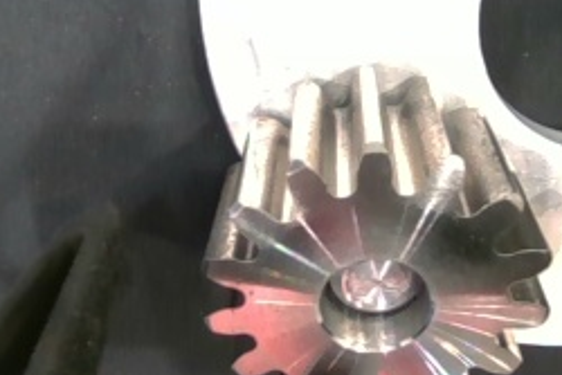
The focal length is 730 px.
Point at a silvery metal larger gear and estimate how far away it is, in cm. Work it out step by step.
Position in the image: (376, 241)
Edges: (210, 245), (547, 245)
Size in pixels = 547 − 210 = 337 px
Actual size ≈ 4.6 cm
Depth = focal length × actual size ÷ size in pixels = 730 × 4.6 ÷ 337 = 10.0 cm
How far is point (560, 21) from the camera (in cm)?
12.0
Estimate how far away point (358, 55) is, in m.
0.118
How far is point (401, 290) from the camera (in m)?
0.109
